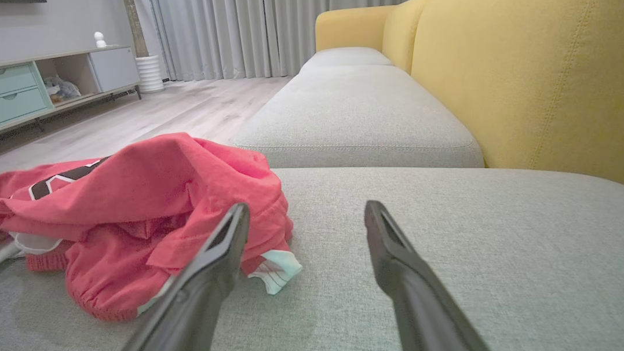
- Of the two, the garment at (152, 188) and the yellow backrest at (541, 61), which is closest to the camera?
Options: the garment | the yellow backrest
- the garment
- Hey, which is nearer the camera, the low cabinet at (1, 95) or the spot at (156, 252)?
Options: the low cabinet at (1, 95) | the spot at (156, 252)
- the spot at (156, 252)
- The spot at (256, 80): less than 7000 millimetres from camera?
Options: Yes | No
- Yes
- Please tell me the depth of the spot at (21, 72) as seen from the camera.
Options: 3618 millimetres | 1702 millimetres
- 1702 millimetres
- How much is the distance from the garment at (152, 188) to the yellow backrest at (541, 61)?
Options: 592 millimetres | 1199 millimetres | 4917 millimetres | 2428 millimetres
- 592 millimetres
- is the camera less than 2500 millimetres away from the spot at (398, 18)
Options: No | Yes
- Yes
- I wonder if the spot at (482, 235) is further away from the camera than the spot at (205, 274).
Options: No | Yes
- Yes
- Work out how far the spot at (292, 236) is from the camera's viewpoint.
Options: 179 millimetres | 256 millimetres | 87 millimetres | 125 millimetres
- 256 millimetres
